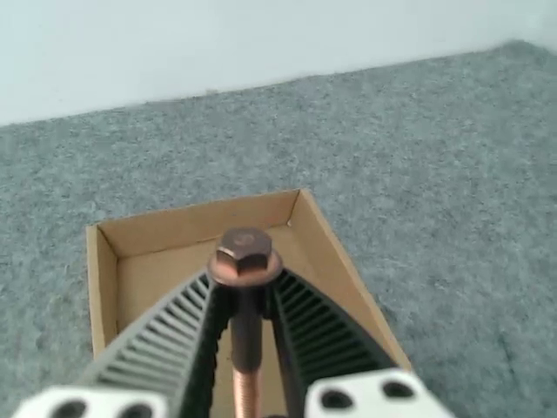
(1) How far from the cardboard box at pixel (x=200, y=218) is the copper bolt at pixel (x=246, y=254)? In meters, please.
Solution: It's about 0.177 m.
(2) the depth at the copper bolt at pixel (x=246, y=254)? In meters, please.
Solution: I'd estimate 0.101 m.
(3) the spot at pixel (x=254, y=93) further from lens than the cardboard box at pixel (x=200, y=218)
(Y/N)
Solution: Y
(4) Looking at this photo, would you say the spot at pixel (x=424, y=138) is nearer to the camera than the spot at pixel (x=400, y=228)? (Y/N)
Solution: N
